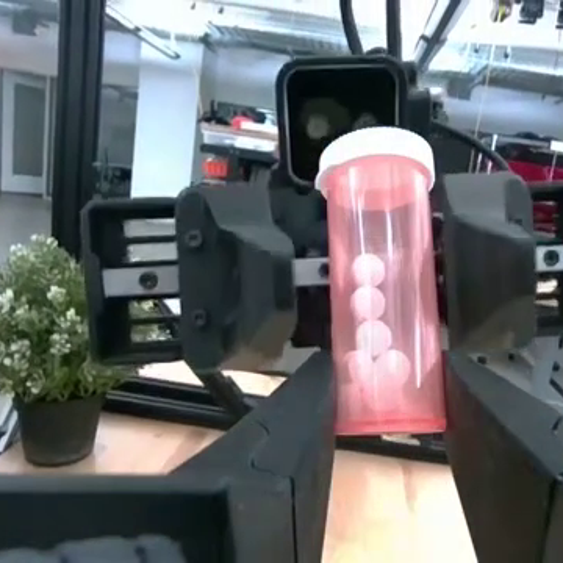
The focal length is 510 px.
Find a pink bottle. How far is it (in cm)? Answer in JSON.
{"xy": [376, 163], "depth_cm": 10.9}
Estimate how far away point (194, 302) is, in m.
0.157
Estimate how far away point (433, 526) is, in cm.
49.7
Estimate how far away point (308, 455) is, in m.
0.066
